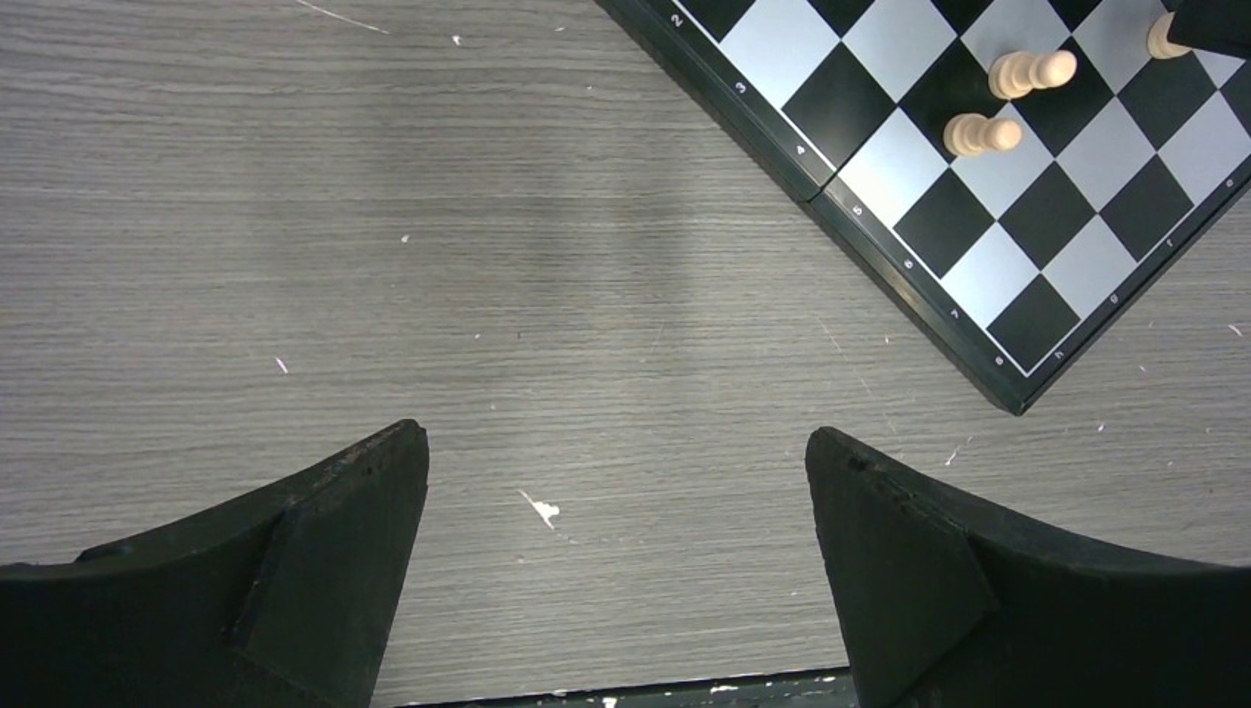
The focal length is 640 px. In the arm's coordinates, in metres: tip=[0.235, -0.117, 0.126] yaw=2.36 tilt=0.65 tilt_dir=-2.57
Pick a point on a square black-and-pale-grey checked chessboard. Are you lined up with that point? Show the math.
Square black-and-pale-grey checked chessboard: pixel (1018, 239)
Going straight down, the gripper lands at: (574, 336)
Error right in the image ≈ 0.178 m
Error up in the image ≈ 0.038 m
Image right, in the arm's axes = (cos(yaw), sin(yaw)) = (cos(2.36), sin(2.36)) = (-0.710, 0.704)
Image up, in the arm's axes = (-sin(yaw), cos(yaw)) = (-0.704, -0.710)
Move = error right × image right + error up × image up = 0.178 × (-0.710, 0.704) + 0.038 × (-0.704, -0.710) = (-0.153, 0.098) m
Target = tip + move = (0.235, -0.117) + (-0.153, 0.098) = (0.082, -0.019) m
Length of the move = √((-0.153)² + 0.098²) = 0.182 m
Lined up (within 0.02 m)? 0.182 ≥ 0.02, so no
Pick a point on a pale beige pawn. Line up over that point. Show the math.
Pale beige pawn: pixel (1027, 73)
Going straight down, the gripper lands at: (574, 336)
Error right in the image ≈ 0.156 m
Error up in the image ≈ 0.097 m
Image right, in the arm's axes = (cos(yaw), sin(yaw)) = (cos(2.36), sin(2.36)) = (-0.710, 0.704)
Image up, in the arm's axes = (-sin(yaw), cos(yaw)) = (-0.704, -0.710)
Move = error right × image right + error up × image up = 0.156 × (-0.710, 0.704) + 0.097 × (-0.704, -0.710) = (-0.179, 0.041) m
Target = tip + move = (0.235, -0.117) + (-0.179, 0.041) = (0.056, -0.076) m
Length of the move = √((-0.179)² + 0.041²) = 0.184 m
Lined up before the move (within 0.02 m)? 0.184 ≥ 0.02, so no
